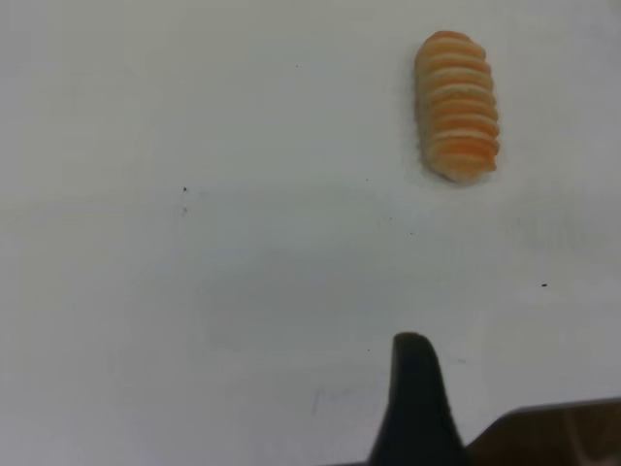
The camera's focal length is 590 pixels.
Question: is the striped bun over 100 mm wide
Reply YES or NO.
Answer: NO

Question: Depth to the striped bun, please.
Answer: ~487 mm

